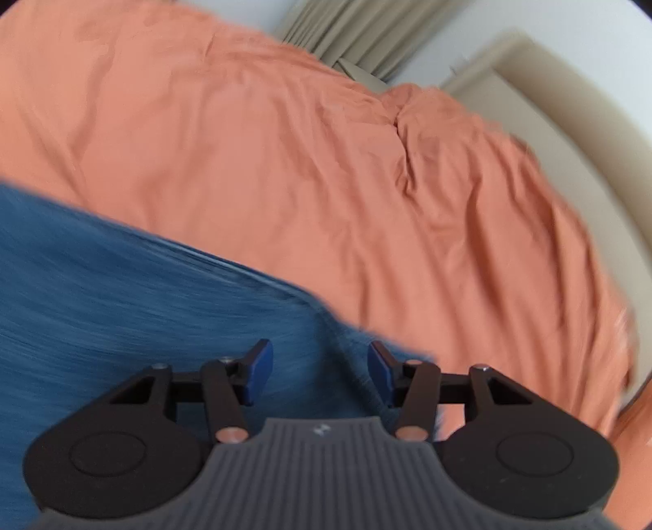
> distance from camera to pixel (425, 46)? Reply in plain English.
Approximately 1.201 m.
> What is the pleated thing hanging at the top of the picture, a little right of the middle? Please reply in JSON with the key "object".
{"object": "curtain"}
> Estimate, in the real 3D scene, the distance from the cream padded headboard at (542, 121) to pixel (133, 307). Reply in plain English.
Roughly 1.027 m in a straight line.
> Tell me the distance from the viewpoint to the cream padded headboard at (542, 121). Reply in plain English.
Roughly 0.667 m from the viewpoint.
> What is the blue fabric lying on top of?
The orange bedding
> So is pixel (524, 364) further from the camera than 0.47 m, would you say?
no
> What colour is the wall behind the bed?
The wall is white.
